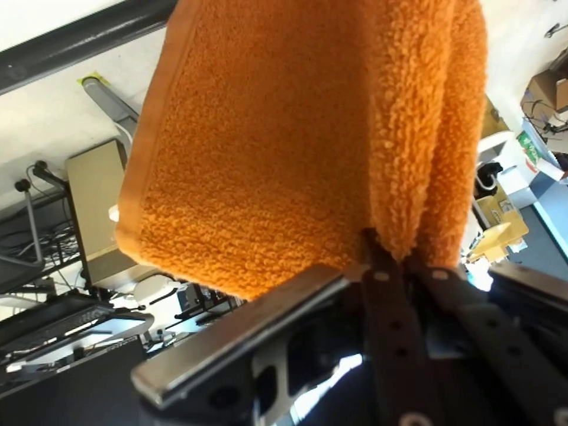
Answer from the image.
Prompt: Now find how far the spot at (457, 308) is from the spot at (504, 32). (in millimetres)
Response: 2536 mm.

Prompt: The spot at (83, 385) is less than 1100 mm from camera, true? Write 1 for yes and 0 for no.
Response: 0

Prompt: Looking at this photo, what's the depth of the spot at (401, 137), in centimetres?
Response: 13.8 cm.

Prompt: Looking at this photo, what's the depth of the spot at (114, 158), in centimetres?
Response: 197.6 cm.

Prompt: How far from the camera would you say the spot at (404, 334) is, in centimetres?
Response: 9.0 cm.

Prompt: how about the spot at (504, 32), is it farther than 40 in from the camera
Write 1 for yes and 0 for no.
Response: 1

